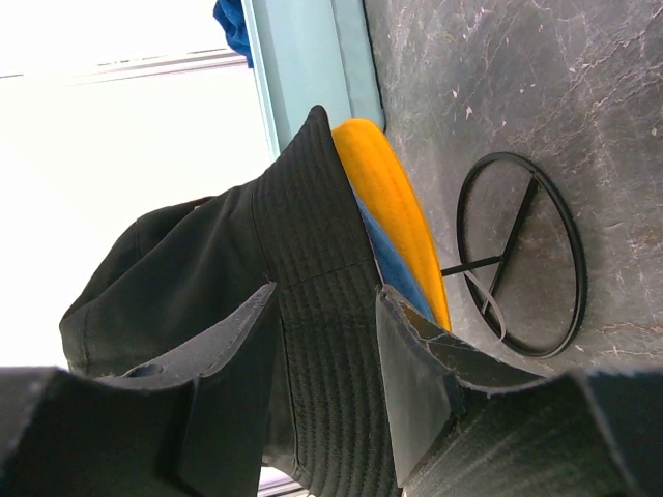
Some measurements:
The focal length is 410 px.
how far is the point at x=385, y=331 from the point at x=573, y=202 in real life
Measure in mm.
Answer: 157 mm
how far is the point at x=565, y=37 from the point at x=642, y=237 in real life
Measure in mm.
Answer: 105 mm
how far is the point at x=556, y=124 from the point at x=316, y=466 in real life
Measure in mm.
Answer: 215 mm
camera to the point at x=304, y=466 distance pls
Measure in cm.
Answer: 19.4 cm
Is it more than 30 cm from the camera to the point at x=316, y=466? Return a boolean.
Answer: False
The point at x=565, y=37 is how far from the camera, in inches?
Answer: 7.8 in
